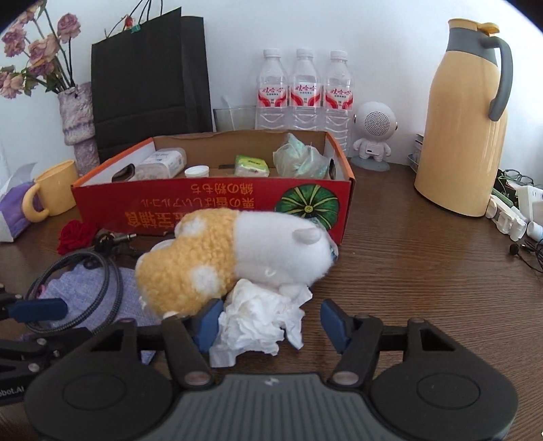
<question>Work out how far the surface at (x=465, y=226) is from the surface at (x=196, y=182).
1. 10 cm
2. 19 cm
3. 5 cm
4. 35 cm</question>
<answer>4</answer>
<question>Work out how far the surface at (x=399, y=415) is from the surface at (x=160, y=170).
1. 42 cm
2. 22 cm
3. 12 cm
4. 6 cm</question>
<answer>1</answer>
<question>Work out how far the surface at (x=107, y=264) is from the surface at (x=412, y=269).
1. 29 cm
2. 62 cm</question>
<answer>1</answer>
